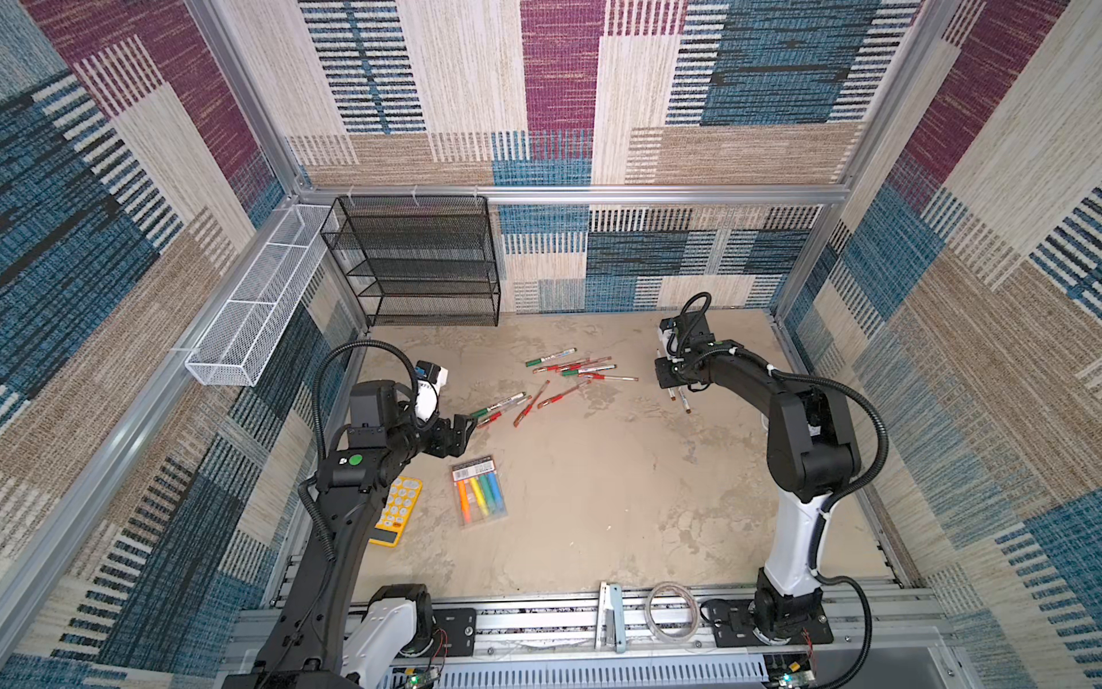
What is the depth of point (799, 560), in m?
0.612
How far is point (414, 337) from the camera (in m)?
1.186
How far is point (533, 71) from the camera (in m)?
0.779
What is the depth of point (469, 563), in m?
0.825
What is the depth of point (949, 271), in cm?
72.4
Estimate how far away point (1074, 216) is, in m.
0.549
